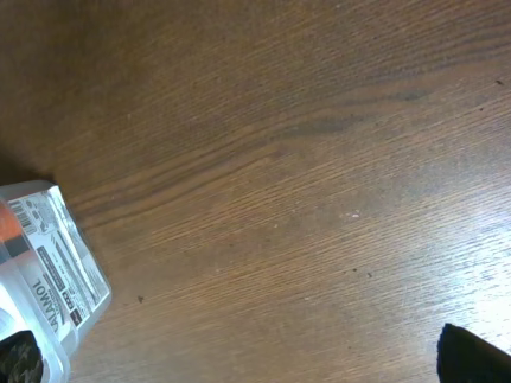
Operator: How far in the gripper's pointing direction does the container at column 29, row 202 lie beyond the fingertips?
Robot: roughly 16.0 centimetres
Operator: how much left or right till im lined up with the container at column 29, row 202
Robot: 13.0 centimetres left
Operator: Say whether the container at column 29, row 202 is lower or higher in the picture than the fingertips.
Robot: higher
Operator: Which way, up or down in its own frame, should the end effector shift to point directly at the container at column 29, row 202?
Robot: down
